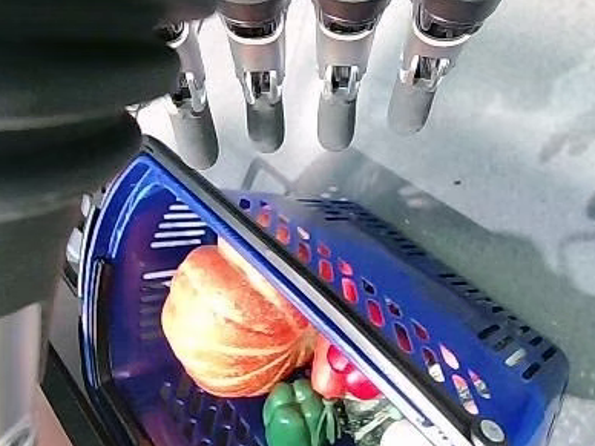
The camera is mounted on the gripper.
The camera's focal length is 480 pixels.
The surface at (470,106) is more remote from the camera than the surface at (252,103) by 454 millimetres.
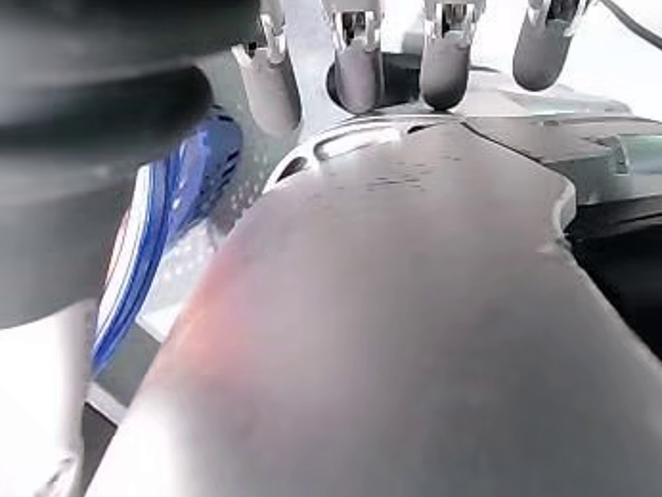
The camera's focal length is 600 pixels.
The surface at (548,60) is more remote from the camera than the surface at (255,484) by 74 millimetres.
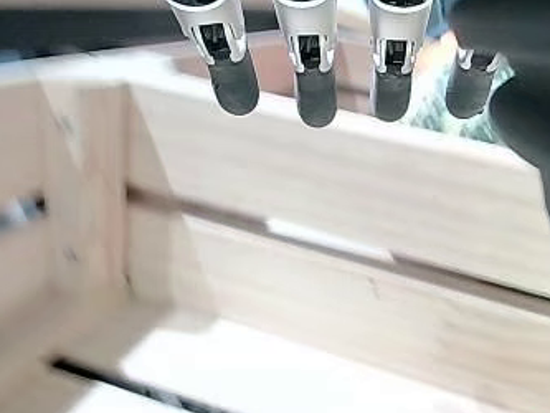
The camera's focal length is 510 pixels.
The surface at (392,197) is more remote from the camera than the surface at (532,139) by 214 millimetres.
